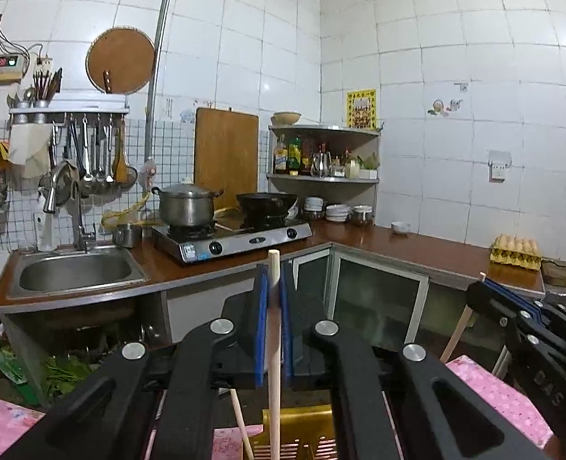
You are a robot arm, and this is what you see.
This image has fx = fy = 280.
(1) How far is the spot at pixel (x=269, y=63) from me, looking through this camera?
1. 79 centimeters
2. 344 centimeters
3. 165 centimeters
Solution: 3. 165 centimeters
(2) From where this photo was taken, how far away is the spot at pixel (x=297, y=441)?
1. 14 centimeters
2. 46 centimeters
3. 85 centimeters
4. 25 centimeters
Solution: 4. 25 centimeters
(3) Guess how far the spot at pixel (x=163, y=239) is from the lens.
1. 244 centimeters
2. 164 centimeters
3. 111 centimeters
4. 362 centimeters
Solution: 3. 111 centimeters
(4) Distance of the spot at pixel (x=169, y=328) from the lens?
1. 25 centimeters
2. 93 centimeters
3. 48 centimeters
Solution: 2. 93 centimeters
